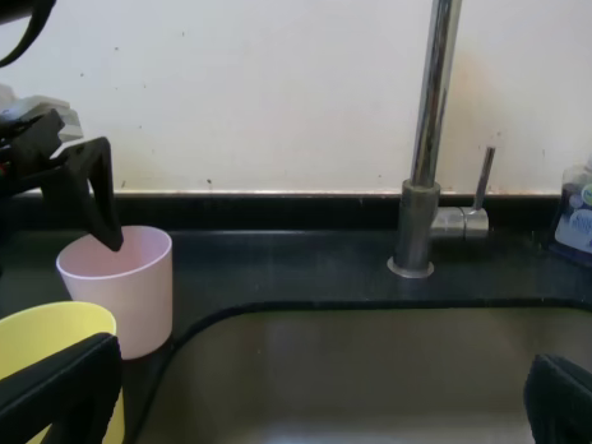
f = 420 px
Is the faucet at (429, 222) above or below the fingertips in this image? Above.
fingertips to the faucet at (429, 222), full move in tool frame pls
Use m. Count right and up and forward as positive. [0.097, -0.121, 0.285]
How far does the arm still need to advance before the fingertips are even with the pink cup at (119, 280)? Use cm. 15.0
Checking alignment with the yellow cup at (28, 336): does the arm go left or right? left
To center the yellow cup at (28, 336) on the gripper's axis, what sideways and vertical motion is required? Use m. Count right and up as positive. [-0.175, -0.102]
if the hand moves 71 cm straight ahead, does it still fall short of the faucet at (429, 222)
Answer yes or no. No.
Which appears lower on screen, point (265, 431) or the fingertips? Point (265, 431).
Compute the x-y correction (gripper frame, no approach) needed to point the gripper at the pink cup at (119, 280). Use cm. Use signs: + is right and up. [-13.9, -9.4]
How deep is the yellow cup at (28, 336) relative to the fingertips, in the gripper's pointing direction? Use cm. 10.5
